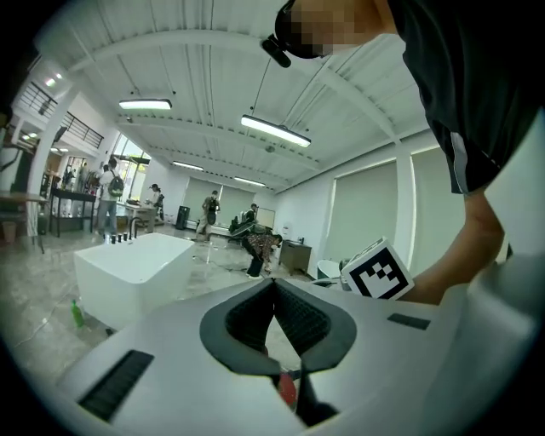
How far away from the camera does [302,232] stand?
145.94 inches

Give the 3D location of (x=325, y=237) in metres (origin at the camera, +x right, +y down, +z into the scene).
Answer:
(1.253, 0.471, 2.911)

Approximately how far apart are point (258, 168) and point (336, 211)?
9.440ft

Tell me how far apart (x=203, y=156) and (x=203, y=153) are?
208mm

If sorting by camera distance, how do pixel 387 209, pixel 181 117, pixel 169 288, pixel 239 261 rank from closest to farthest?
pixel 169 288 < pixel 387 209 < pixel 181 117 < pixel 239 261

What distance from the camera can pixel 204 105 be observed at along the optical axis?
1.678 meters

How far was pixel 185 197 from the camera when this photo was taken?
14.831 ft

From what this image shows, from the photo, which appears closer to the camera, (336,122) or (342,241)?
(336,122)

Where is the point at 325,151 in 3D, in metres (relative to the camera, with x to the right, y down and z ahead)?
(1.165, -1.461, 2.547)

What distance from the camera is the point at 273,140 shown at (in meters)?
2.559

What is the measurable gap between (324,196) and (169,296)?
346.3cm

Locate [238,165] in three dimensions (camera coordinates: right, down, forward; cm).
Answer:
(-118.2, -180.7, 424.8)

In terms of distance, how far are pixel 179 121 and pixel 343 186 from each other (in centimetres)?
388.6

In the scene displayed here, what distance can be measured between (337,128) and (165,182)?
19.400 feet

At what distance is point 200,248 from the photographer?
3.365m

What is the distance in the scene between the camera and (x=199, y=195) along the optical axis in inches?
183.74

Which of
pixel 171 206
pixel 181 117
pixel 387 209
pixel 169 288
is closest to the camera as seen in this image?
pixel 169 288

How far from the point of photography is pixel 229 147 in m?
3.154

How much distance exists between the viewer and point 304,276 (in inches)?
117.86

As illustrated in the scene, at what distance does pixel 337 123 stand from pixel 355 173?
1.138m

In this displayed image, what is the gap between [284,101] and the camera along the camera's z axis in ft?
5.018

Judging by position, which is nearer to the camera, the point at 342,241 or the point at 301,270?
the point at 342,241
